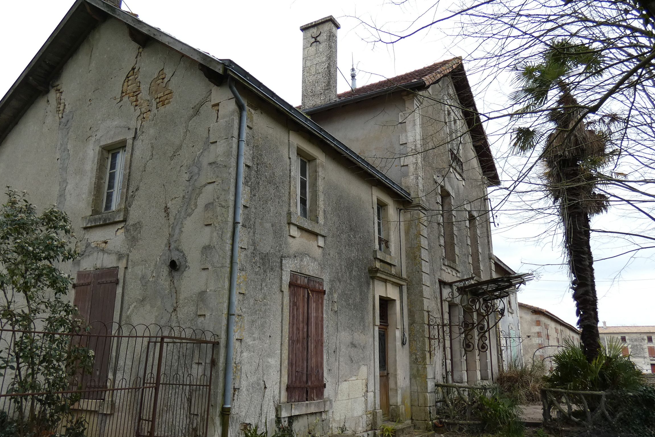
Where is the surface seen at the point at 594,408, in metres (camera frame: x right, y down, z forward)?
(4.83, 3.44, 9.41)

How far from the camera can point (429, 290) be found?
36.2 ft

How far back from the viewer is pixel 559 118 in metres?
5.56

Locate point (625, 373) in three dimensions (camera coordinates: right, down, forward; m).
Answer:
(5.39, 2.81, 9.43)

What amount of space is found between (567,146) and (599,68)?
191 centimetres

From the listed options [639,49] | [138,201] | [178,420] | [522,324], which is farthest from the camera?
[522,324]

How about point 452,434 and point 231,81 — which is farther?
point 452,434

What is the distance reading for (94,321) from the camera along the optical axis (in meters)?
7.06

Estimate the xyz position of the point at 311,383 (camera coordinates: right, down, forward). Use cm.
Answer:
(-23, 237, 740)

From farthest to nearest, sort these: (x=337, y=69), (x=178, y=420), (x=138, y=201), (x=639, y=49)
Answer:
(x=337, y=69)
(x=138, y=201)
(x=178, y=420)
(x=639, y=49)

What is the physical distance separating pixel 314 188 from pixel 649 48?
5285 millimetres

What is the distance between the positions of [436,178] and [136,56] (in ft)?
22.8

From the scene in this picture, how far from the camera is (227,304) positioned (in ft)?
20.2

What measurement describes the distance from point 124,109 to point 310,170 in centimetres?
310

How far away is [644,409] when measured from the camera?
29.6ft

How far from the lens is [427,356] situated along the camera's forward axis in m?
10.4

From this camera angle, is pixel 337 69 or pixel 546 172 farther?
pixel 337 69

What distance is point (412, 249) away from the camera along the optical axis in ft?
36.1

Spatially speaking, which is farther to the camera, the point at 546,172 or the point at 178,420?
the point at 546,172

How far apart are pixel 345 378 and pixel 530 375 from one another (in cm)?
880

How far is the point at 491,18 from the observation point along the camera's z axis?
3.79 meters

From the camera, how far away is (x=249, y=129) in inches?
276

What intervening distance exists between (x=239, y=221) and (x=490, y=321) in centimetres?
1037
